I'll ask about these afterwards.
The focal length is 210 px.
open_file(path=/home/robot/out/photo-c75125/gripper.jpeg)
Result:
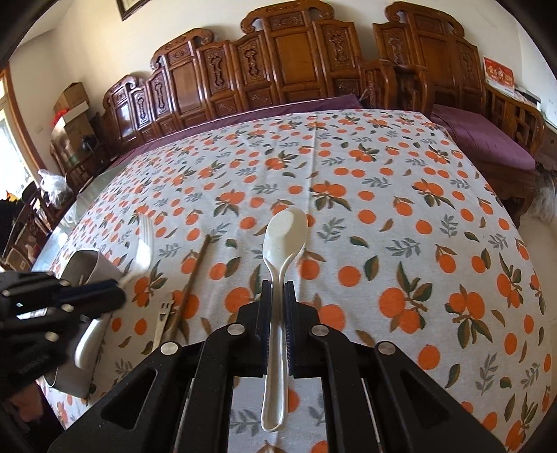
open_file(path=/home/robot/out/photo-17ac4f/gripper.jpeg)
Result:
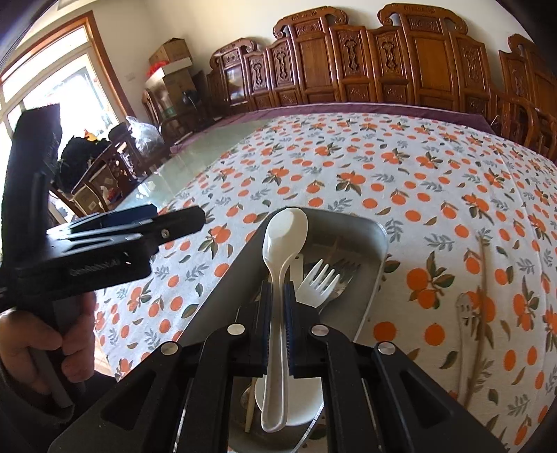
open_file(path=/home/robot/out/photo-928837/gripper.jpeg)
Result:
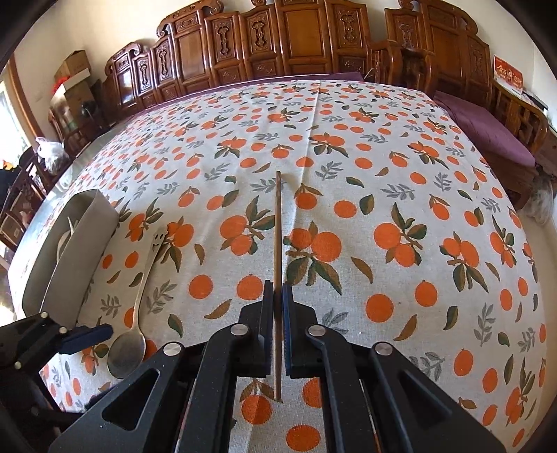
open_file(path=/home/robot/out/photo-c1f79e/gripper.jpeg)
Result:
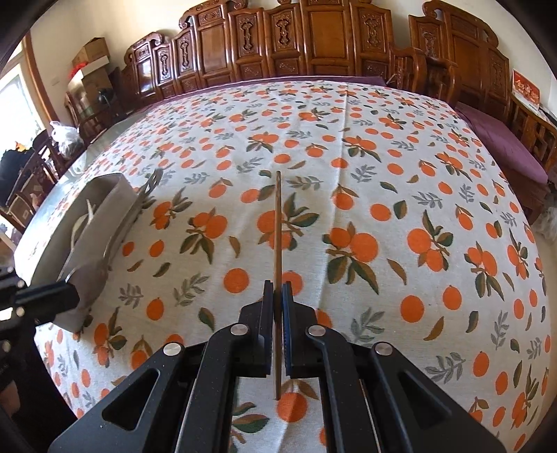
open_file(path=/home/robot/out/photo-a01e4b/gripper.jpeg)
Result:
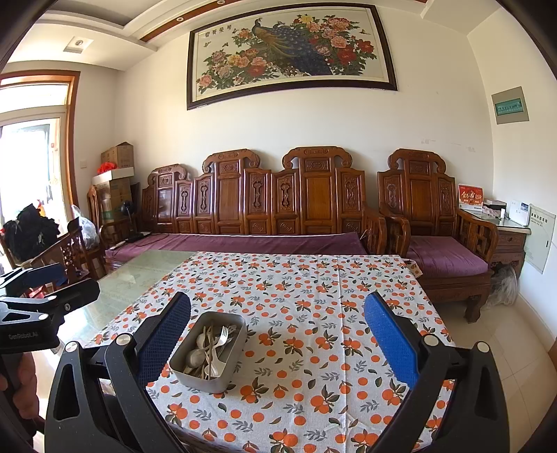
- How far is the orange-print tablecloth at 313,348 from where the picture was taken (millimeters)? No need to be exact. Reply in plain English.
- About 442 mm.
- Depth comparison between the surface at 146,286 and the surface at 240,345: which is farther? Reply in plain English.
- It would be the surface at 146,286.
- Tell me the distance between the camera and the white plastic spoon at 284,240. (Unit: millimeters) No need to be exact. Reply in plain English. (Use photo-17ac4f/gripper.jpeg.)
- Somewhere near 135 mm.
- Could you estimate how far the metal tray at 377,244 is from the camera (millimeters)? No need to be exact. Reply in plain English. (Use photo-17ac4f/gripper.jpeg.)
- That's 181 mm.
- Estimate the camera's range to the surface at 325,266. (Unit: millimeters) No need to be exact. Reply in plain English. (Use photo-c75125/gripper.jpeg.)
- Roughly 194 mm from the viewpoint.
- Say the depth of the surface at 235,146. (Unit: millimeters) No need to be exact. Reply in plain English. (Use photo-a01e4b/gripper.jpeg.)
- I'd estimate 1645 mm.
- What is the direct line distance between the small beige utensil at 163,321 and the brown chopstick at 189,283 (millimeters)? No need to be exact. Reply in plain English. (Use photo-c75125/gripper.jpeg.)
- About 51 mm.
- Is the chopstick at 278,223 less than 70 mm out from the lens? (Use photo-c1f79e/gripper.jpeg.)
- Nope
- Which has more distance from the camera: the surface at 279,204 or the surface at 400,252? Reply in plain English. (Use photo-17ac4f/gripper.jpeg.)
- The surface at 279,204 lies farther out.
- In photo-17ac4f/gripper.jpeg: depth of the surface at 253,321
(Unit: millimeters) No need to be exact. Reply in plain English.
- That's 87 mm.
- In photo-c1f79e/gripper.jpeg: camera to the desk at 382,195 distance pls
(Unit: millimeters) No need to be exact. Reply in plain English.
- Looks like 195 mm.
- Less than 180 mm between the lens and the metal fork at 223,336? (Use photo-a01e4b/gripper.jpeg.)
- Nope
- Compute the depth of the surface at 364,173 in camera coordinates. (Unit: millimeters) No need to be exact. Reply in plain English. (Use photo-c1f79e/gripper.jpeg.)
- Depth: 218 mm.
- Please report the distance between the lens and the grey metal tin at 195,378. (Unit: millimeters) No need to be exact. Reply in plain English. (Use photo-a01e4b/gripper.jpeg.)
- I'd say 311 mm.
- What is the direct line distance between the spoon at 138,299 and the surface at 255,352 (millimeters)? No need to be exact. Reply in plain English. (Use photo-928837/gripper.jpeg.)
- Approximately 153 mm.
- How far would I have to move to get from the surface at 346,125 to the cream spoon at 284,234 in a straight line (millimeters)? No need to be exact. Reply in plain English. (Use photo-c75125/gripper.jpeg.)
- ~374 mm
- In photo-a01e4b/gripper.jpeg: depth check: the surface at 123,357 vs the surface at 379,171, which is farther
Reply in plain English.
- The farther one is the surface at 379,171.
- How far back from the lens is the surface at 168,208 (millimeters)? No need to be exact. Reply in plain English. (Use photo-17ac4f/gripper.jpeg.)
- Maybe 436 mm.
